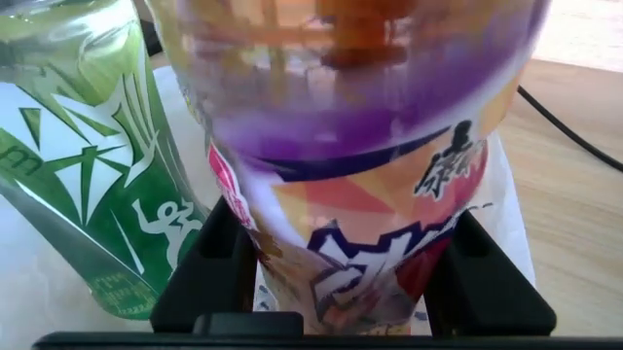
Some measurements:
Please estimate how far the surface at (x=167, y=302) lies from the surface at (x=68, y=318). Round it. Tell me briefly. -> The distance is about 14 centimeters.
Distance between the surface at (x=511, y=283) and the surface at (x=212, y=297) please
Round it. Tell me briefly. -> That's roughly 7 centimeters.
Distance of the surface at (x=511, y=283) from the lens? Round it. Tell me briefly. -> Somewhere near 7 centimeters.
What is the depth value of the surface at (x=521, y=226)? Round it. Tell me briefly. -> Roughly 21 centimeters.
